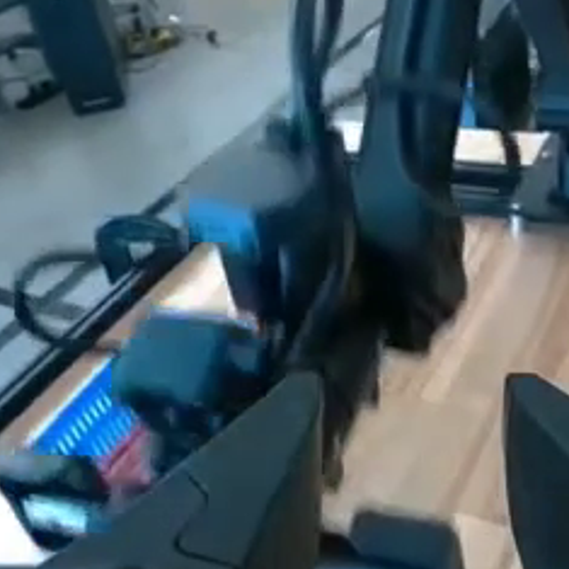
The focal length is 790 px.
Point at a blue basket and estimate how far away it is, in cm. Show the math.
Pixel: (88, 429)
Opposite edges: (69, 402), (119, 449)
Apparent size = sqrt((119 - 69)^2 + (449 - 402)^2) = 69 px
True size: about 5.1 cm
Depth = focal length * true size / apparent size = 790 * 5.1 / 69 = 58.4 cm
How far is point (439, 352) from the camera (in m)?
0.623
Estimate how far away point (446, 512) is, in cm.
49.5
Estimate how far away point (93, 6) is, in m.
3.525
